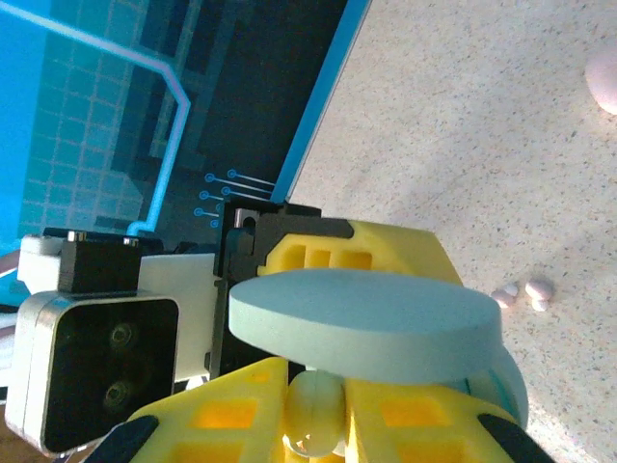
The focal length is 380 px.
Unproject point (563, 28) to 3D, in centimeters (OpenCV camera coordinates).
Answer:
(24.0, -19.6, 35.4)

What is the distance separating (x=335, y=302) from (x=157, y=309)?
78 millimetres

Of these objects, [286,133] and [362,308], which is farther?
[286,133]

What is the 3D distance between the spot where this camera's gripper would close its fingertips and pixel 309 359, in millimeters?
33

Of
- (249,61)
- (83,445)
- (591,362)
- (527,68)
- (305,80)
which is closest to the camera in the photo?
(83,445)

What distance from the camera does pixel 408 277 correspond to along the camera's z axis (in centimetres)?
8.4

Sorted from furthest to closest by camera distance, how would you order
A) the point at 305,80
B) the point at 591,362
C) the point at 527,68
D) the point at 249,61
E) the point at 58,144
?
1. the point at 305,80
2. the point at 249,61
3. the point at 58,144
4. the point at 527,68
5. the point at 591,362

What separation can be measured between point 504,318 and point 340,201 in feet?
0.979

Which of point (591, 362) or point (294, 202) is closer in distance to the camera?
point (591, 362)

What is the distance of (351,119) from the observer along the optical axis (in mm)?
595

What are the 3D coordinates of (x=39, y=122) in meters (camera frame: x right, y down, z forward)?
(-0.402, -0.167, 0.554)

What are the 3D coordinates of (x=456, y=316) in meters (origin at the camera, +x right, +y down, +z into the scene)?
(0.024, 0.013, 0.061)

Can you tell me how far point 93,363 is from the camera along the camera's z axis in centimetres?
10.7

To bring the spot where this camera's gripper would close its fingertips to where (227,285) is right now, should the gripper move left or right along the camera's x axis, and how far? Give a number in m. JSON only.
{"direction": "left", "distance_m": 0.033}

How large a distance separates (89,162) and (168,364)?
0.596m

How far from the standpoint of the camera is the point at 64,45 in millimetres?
524

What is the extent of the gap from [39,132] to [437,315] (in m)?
0.677

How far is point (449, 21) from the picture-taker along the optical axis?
465mm

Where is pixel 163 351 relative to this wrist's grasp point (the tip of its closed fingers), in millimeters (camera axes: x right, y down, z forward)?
(-50, 4, 33)

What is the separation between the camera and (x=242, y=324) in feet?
0.249

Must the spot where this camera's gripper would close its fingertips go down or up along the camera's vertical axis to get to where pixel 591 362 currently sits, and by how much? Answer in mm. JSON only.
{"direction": "down", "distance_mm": 67}

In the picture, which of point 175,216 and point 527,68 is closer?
point 527,68

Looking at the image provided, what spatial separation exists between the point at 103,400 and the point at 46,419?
0.015 m

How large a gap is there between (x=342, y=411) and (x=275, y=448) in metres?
0.022

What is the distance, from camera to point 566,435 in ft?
0.998

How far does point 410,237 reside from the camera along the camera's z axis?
0.369 feet

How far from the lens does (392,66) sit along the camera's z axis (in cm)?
53.7
